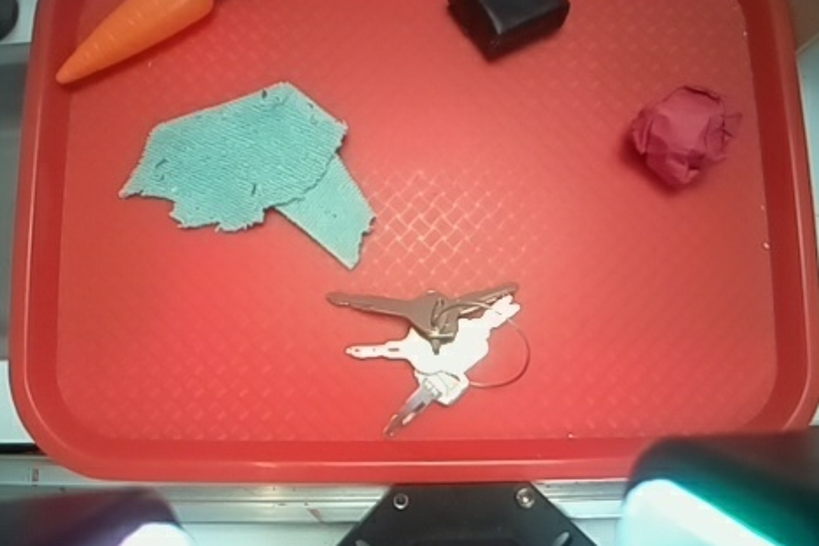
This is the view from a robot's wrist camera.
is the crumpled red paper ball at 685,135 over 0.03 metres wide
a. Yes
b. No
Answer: a
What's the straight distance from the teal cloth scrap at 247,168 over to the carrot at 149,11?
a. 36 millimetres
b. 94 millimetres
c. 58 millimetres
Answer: b
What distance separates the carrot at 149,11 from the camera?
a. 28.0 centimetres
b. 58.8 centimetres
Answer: a
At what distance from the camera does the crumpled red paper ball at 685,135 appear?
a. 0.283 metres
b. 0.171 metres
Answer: a
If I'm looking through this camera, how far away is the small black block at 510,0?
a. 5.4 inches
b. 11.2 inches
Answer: b
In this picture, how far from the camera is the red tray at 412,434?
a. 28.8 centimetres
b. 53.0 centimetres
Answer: a
